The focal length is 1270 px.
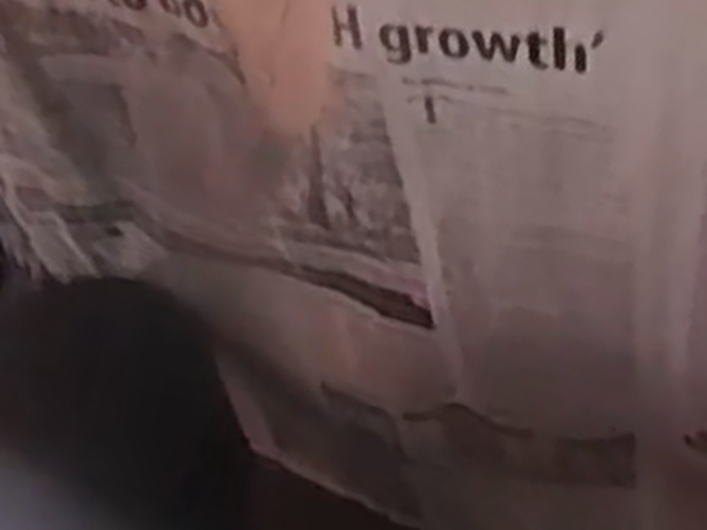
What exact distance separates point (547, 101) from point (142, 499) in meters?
0.309

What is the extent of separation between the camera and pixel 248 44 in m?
0.402

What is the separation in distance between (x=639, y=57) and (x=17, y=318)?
41.8 cm

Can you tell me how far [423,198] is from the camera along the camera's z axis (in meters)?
0.436

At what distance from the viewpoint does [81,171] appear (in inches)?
21.32

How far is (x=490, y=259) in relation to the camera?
462 millimetres

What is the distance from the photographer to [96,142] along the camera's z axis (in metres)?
0.517

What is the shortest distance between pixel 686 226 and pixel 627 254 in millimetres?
30

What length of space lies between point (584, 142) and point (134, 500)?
0.985 ft

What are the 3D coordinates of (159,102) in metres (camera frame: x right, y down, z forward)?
(-0.073, -0.060, 0.471)

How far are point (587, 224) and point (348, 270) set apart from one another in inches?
4.33

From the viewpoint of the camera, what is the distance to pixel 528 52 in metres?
0.357

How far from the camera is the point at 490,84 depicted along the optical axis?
37.4 centimetres

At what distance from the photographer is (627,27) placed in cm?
34.1

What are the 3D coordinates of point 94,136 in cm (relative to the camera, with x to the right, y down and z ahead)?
(-10.6, -5.3, 51.5)

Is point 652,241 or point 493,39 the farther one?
point 652,241

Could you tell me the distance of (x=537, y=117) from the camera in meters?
0.380

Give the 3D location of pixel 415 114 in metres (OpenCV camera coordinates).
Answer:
(0.018, -0.046, 0.398)

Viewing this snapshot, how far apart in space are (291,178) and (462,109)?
0.083m
